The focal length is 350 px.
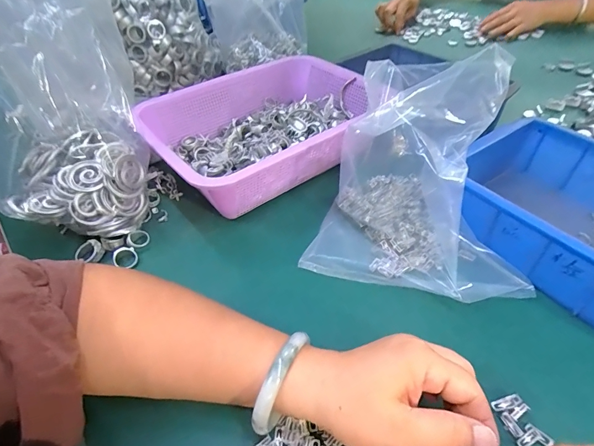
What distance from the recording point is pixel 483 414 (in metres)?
0.21

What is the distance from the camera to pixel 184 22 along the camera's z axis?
1.731 feet

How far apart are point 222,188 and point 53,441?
22.3 centimetres

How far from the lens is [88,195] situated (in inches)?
14.13

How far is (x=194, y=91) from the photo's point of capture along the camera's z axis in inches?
19.08

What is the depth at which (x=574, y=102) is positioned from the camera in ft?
1.87

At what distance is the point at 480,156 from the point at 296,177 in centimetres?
20.9

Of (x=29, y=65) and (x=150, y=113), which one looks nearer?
(x=29, y=65)

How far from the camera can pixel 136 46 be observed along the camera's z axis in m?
0.51

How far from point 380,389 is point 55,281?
22.6 cm

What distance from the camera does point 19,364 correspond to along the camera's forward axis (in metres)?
0.20

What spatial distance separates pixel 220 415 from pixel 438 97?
323 millimetres

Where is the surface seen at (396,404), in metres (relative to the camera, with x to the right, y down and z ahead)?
(0.055, 0.100, 0.195)

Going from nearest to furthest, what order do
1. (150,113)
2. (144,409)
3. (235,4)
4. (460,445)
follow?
1. (460,445)
2. (144,409)
3. (150,113)
4. (235,4)

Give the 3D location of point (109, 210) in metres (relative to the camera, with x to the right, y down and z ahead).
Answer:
(-0.194, -0.013, 0.367)

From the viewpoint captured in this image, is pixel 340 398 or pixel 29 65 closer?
pixel 340 398

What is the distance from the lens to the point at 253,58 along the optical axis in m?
0.59

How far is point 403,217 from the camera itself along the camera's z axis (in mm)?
377

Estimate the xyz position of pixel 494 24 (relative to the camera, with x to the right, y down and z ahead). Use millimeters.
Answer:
(436, -438, 781)

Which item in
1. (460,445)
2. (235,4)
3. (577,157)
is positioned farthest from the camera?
(235,4)

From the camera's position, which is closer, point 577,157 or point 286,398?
point 286,398

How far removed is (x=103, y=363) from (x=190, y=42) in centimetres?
48.4

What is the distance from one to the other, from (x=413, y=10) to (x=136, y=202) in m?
0.80
